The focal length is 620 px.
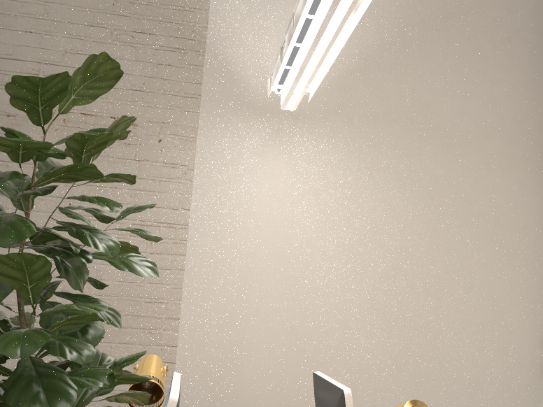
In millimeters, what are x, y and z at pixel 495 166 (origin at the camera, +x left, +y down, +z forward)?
(-1259, -211, 3452)

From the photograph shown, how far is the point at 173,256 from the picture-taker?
3.14 metres

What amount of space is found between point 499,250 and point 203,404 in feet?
5.89

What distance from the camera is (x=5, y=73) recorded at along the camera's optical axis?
3.17 meters

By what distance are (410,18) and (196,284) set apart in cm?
190

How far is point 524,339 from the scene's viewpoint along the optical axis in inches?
131

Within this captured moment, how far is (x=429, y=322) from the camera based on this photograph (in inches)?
129

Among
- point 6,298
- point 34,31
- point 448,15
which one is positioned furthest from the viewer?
point 448,15

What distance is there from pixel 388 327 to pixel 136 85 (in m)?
1.82

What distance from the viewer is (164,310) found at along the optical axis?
122 inches

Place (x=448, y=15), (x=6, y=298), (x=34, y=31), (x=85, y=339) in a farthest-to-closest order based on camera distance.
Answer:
(x=448, y=15), (x=34, y=31), (x=6, y=298), (x=85, y=339)

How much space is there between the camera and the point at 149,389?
222 cm

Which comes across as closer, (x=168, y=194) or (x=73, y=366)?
(x=73, y=366)

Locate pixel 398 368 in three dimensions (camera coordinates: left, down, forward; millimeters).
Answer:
(-669, 867, 3209)

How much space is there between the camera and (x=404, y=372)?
10.5ft

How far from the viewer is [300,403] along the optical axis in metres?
3.11

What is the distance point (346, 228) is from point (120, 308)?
1.22m

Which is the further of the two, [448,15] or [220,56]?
[448,15]

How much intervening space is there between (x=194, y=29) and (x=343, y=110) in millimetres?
893

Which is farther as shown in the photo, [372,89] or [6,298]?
[372,89]

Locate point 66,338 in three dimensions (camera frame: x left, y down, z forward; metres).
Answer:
(0.25, 0.17, 0.77)

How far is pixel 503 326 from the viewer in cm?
332

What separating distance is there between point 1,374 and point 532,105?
3359 mm
